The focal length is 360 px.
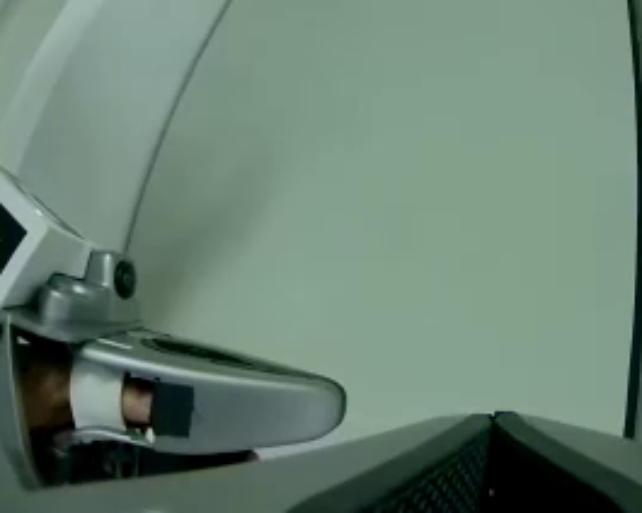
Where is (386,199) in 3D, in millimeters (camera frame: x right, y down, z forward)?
(82, -75, 485)

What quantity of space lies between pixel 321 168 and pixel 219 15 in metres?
0.389

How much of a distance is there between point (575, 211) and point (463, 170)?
6.62 inches

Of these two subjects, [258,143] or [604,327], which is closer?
[604,327]

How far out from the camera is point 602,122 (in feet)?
1.363

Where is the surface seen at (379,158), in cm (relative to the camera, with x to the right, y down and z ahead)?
(7.3, -13.4, 50.0)

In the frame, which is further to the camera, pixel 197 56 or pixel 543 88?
pixel 197 56

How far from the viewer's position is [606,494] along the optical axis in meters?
0.047

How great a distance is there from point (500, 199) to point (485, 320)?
16.5 centimetres

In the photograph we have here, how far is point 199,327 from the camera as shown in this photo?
0.525m

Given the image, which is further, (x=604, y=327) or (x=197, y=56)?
(x=197, y=56)

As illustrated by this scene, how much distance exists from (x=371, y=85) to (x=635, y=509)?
57.3cm

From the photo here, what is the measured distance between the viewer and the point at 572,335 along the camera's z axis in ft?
1.252

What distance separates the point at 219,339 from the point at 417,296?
264mm

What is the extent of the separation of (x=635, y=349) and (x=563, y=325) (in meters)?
0.120

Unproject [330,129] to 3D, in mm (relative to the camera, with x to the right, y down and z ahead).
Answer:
(6, -179, 530)

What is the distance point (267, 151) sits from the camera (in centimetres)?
54.9

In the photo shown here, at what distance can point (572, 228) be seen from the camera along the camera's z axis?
40.4 cm

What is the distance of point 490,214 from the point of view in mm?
442

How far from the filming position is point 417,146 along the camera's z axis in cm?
48.8

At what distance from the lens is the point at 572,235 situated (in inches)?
15.87
